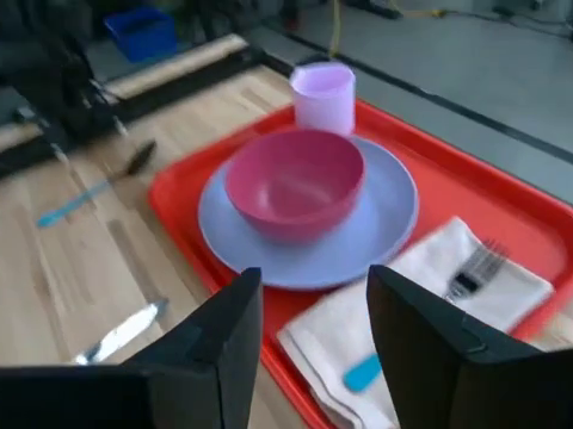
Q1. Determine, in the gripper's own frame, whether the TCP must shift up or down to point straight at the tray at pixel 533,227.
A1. down

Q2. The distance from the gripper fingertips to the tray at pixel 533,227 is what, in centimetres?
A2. 41.5 cm

